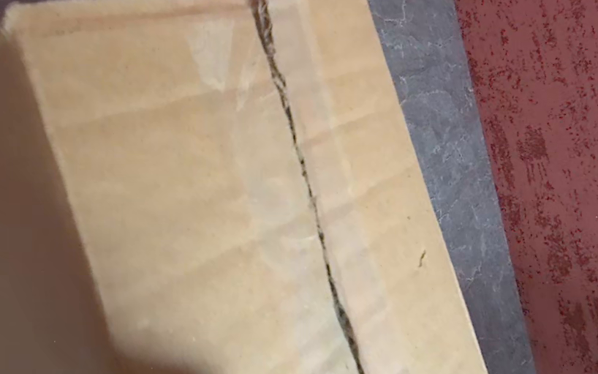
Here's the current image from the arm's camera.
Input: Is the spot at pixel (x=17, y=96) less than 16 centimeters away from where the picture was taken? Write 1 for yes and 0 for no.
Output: 1
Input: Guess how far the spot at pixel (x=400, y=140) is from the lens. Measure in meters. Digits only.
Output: 0.181
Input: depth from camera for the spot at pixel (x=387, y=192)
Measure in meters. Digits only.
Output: 0.165
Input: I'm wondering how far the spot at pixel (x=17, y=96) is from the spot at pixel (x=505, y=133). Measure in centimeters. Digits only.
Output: 74.3
